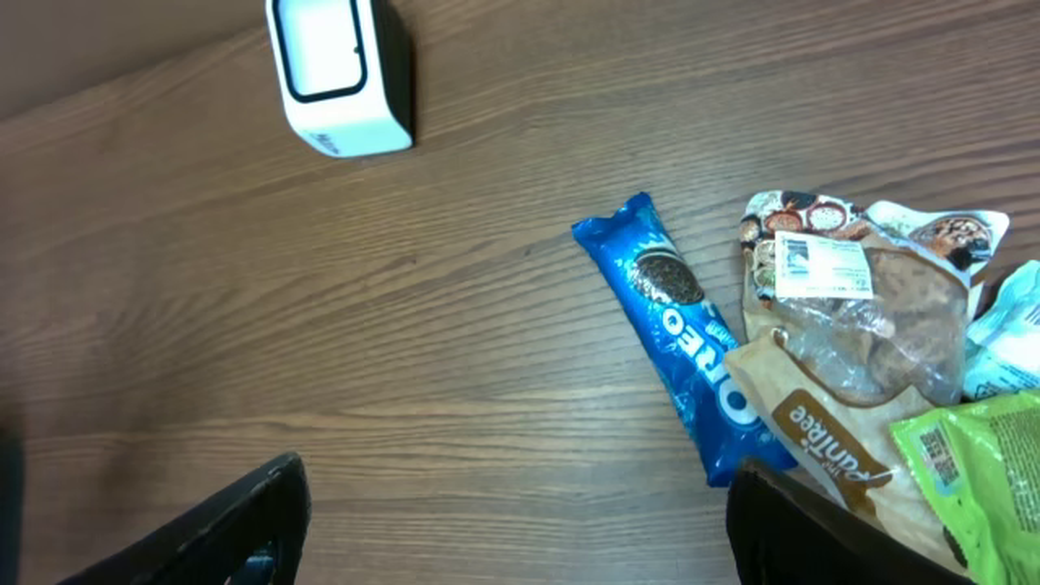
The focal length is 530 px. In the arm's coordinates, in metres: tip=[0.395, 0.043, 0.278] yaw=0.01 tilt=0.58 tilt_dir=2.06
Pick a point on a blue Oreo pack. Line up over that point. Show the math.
Blue Oreo pack: at (676, 319)
Spot straight below the gripper: (637, 373)
Gap right in the picture ≈ 0.027 m
Gap up in the picture ≈ 0.037 m
Picture right, in the arm's axes = (cos(yaw), sin(yaw)) = (cos(0.01), sin(0.01)) = (1.000, 0.010)
Picture up, in the arm's axes = (-sin(yaw), cos(yaw)) = (-0.010, 1.000)
Move = gap right * picture right + gap up * picture up = 0.027 * (1.000, 0.010) + 0.037 * (-0.010, 1.000) = (0.027, 0.037) m
Goal = tip + move = (0.395, 0.043) + (0.027, 0.037) = (0.422, 0.080) m
Distance to move = sqrt(0.027^2 + 0.037^2) = 0.046 m
Lined up before moving (within 0.02 m)? 0.046 >= 0.02, so no
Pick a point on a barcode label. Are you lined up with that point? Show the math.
Barcode label: at (821, 262)
Spot straight below the gripper: (637, 373)
Gap right in the picture ≈ 0.108 m
Gap up in the picture ≈ 0.068 m
Picture right, in the arm's axes = (cos(yaw), sin(yaw)) = (cos(0.01), sin(0.01)) = (1.000, 0.010)
Picture up, in the arm's axes = (-sin(yaw), cos(yaw)) = (-0.010, 1.000)
Move = gap right * picture right + gap up * picture up = 0.108 * (1.000, 0.010) + 0.068 * (-0.010, 1.000) = (0.107, 0.069) m
Goal = tip + move = (0.395, 0.043) + (0.107, 0.069) = (0.502, 0.112) m
Distance to move = sqrt(0.107^2 + 0.069^2) = 0.127 m
Lined up (within 0.02 m)? 0.127 >= 0.02, so no
